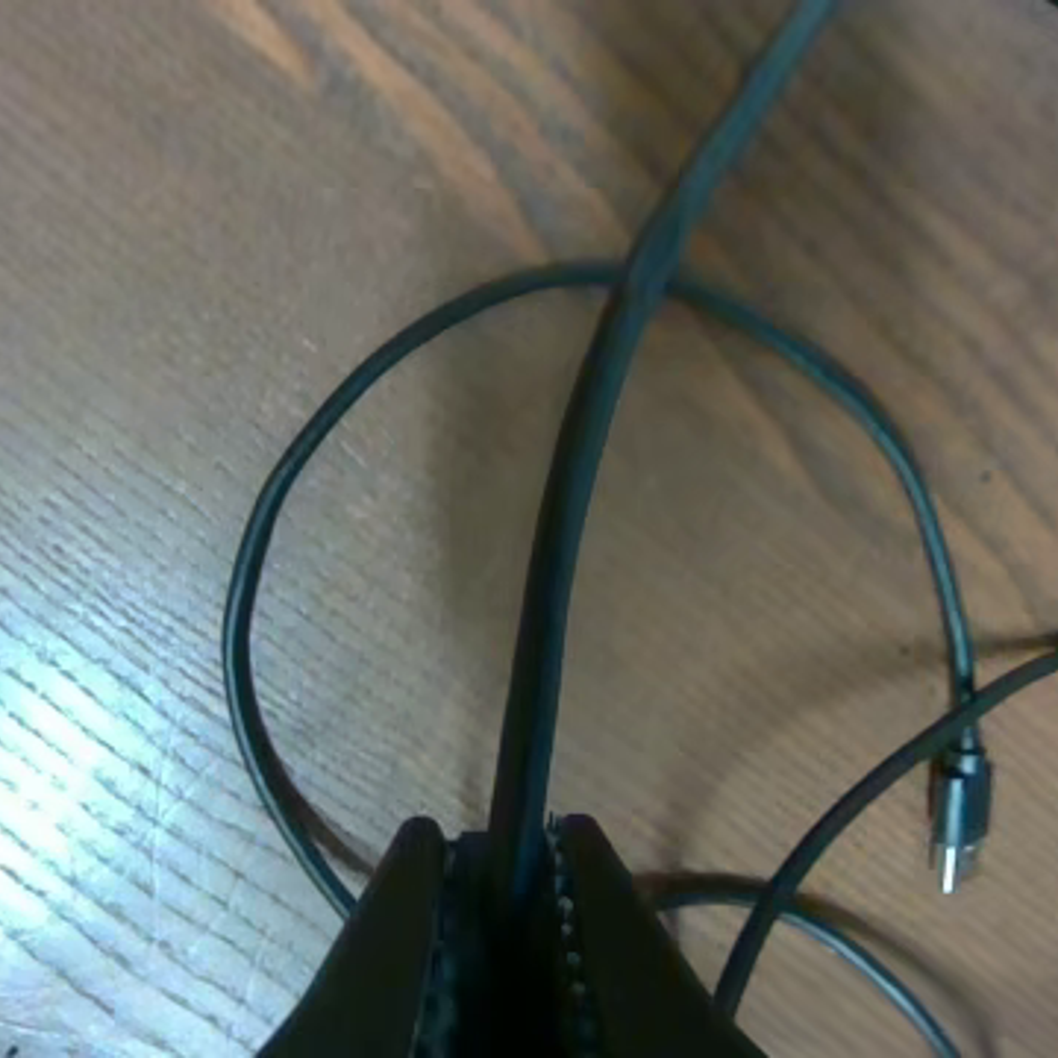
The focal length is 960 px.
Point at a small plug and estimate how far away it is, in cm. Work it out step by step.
Pixel: (956, 768)
Opposite edges: (961, 739), (961, 877)
Apparent size = 877 - 739 = 138 px
Actual size: about 3.4 cm
Distance from the camera = focal length * actual size / apparent size = 960 * 3.4 / 138 = 23.7 cm
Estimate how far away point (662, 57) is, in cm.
20.2
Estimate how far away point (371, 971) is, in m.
0.064
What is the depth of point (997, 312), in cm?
21.9
